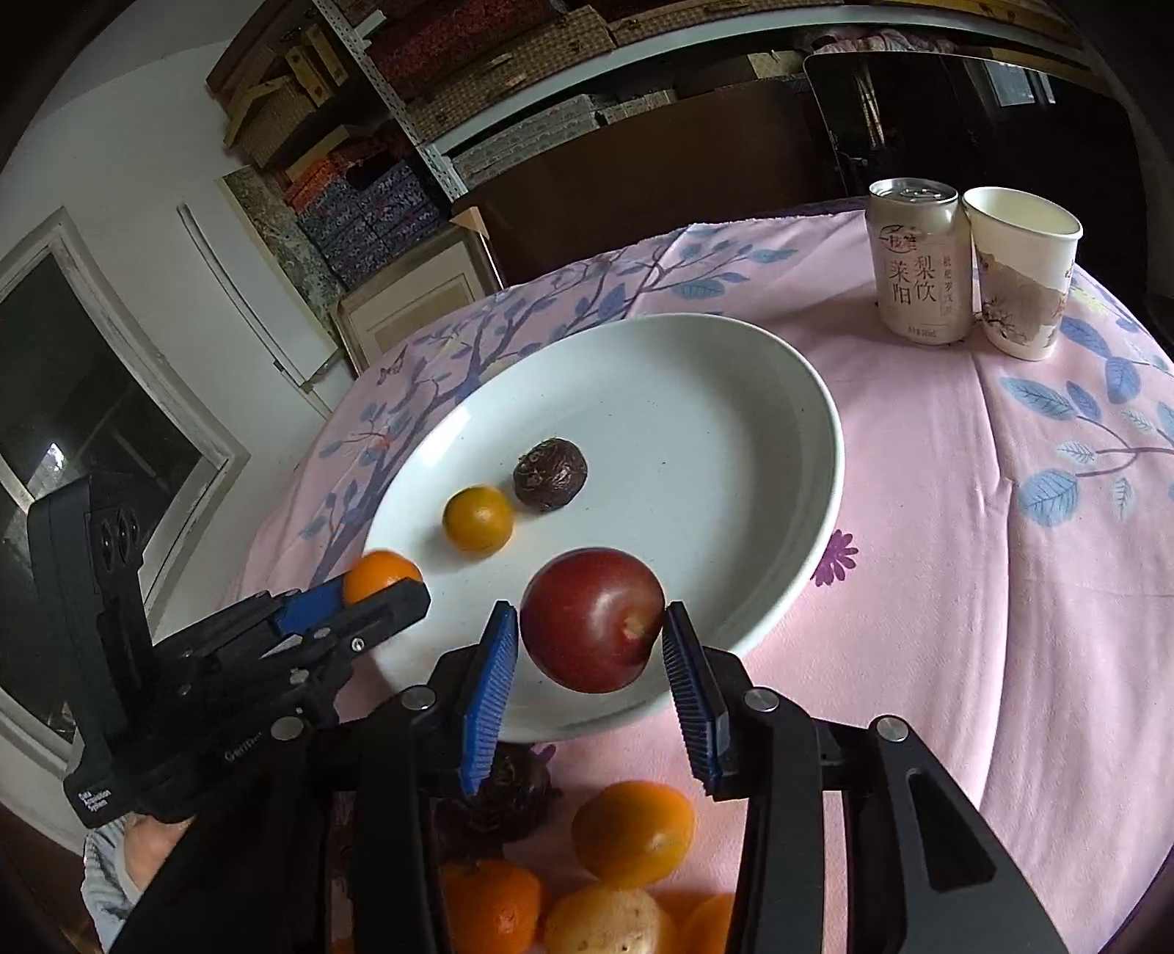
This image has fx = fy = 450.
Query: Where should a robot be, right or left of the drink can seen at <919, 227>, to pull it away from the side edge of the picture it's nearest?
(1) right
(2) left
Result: 2
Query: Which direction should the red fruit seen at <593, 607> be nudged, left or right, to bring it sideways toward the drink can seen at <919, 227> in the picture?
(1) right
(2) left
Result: 1
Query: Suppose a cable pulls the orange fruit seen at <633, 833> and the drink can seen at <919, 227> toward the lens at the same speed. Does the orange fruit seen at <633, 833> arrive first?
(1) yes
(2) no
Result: 1
